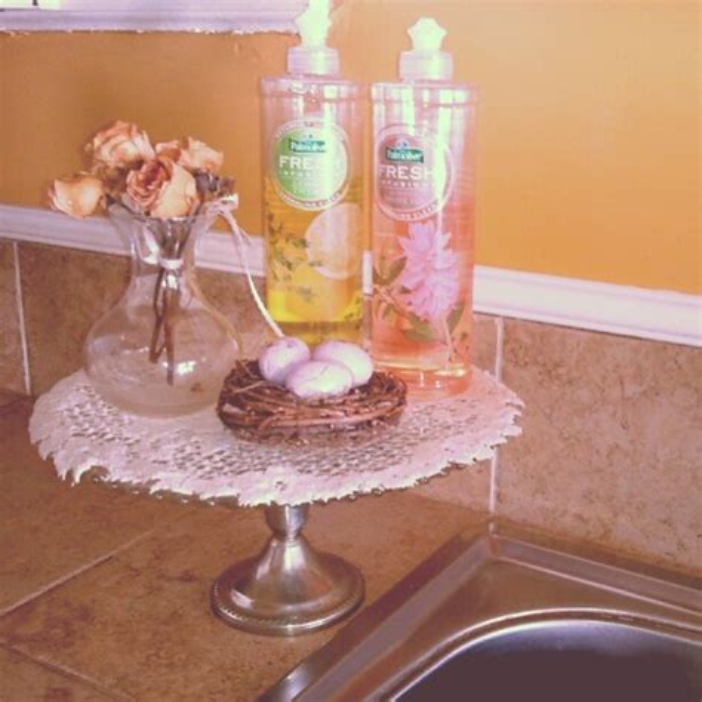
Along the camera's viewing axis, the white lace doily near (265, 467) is 0.983 m out.
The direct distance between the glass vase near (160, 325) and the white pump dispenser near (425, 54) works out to 0.246 m.
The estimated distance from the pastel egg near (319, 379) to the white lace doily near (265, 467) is 0.061 m.
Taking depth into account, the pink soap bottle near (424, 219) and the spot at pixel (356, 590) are 0.243 m apart.
